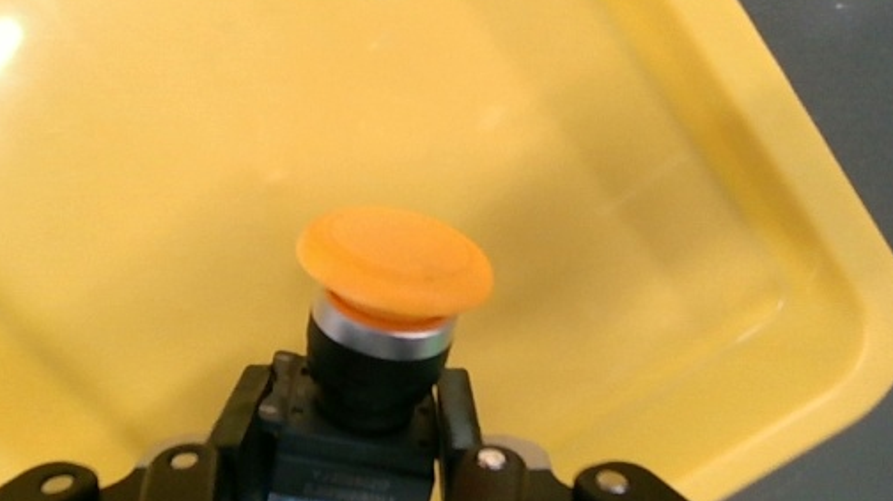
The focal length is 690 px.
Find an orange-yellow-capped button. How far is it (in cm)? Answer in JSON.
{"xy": [399, 264], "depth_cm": 13.3}
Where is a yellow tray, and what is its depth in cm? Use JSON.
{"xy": [158, 4], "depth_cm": 20.2}
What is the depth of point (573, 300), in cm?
22.7
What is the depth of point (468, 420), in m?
0.13
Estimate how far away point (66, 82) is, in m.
0.21
